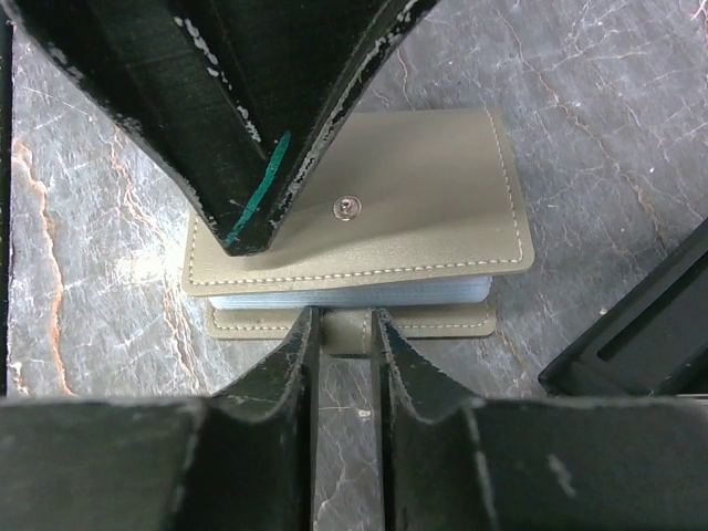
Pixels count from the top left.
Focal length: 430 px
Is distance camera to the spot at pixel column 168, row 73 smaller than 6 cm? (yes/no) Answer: no
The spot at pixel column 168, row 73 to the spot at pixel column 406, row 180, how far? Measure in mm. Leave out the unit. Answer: 75
